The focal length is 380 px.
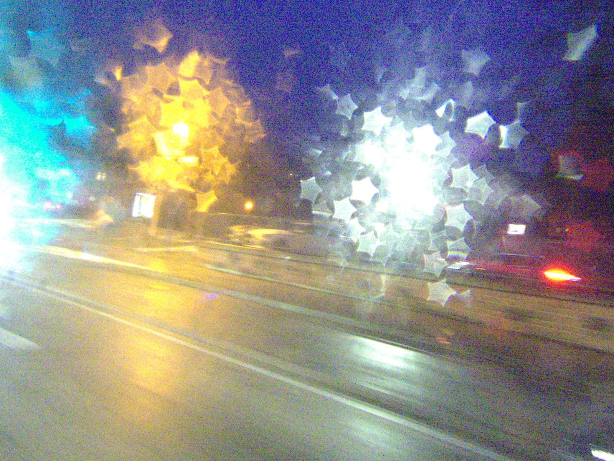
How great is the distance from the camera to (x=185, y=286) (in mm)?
9480

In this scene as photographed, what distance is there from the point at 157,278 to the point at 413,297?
6.61m

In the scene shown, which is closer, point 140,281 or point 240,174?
point 140,281

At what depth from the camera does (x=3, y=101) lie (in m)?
14.8

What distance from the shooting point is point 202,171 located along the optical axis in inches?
883

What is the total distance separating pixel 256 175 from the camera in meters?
24.4

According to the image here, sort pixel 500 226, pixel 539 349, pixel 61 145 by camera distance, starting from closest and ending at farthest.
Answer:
pixel 539 349 → pixel 61 145 → pixel 500 226

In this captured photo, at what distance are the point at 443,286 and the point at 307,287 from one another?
151 inches

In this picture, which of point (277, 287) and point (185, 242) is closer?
point (277, 287)

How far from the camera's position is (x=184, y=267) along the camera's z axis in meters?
13.1

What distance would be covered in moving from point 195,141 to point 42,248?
9.16 m

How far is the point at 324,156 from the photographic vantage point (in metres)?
12.1

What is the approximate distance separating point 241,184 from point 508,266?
15145mm

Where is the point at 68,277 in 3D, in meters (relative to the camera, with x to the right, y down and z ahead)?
(-5.39, 1.03, 8.68)

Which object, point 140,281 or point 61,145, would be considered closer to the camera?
point 140,281

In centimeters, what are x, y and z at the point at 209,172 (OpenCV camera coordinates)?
(-570, -329, 2254)

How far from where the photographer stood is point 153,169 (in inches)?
721

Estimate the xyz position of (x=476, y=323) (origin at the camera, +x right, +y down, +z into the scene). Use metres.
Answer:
(3.91, 2.07, 8.57)

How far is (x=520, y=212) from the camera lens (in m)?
46.3

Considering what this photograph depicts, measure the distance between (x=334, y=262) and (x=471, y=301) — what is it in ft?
12.2

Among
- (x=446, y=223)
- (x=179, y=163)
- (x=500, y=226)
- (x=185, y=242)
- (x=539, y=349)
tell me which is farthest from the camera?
(x=446, y=223)

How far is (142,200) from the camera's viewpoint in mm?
28676

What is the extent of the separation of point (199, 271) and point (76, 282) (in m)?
4.59
